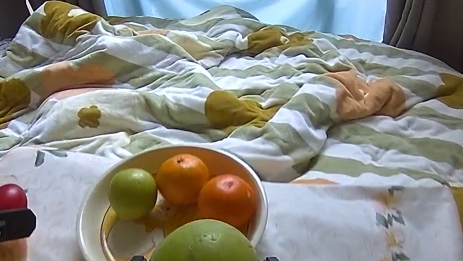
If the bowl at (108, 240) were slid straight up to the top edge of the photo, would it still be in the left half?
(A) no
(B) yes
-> B
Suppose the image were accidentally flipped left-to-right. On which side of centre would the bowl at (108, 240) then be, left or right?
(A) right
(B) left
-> A
